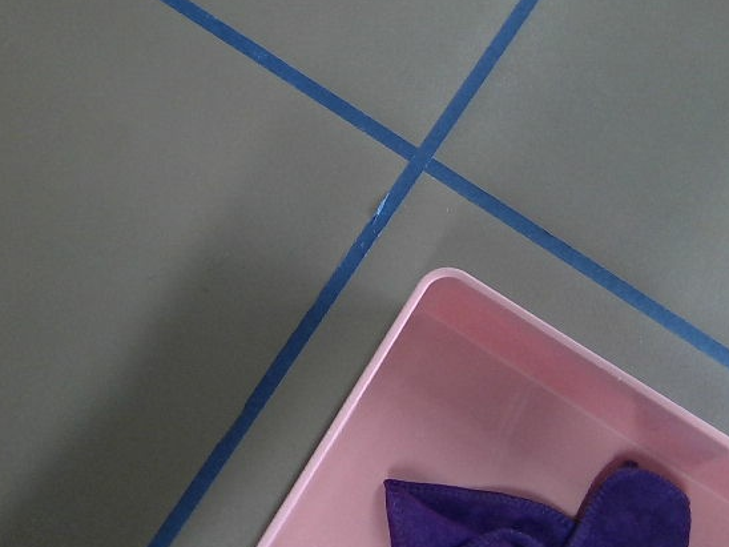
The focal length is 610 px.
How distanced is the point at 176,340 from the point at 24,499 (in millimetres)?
122

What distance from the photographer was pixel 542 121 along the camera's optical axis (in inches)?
15.35

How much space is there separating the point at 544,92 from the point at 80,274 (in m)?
0.308

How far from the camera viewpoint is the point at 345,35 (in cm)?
39.0

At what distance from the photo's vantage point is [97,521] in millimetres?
347

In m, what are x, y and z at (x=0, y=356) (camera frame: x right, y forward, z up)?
(-0.212, 0.355, -0.048)

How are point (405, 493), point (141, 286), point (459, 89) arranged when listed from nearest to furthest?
1. point (405, 493)
2. point (141, 286)
3. point (459, 89)

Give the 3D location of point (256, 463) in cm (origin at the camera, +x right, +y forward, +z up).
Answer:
(-6.3, 35.6, -11.0)

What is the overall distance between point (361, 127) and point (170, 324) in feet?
0.547

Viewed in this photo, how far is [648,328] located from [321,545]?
232 millimetres

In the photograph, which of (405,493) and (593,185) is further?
(593,185)

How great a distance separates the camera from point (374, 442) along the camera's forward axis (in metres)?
0.358

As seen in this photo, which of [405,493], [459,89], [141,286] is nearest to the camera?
[405,493]

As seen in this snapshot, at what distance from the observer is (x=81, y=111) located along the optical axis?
1.229ft

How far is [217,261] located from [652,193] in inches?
10.73

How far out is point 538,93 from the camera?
392 mm

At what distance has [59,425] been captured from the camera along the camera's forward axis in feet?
1.156

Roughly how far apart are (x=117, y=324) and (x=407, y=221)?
0.602 feet

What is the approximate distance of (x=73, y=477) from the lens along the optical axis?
1.147 feet

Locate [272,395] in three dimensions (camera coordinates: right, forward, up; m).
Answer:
(-0.054, 0.361, -0.072)

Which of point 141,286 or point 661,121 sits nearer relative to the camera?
point 141,286

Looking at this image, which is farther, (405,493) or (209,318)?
(209,318)

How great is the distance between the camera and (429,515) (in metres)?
0.335
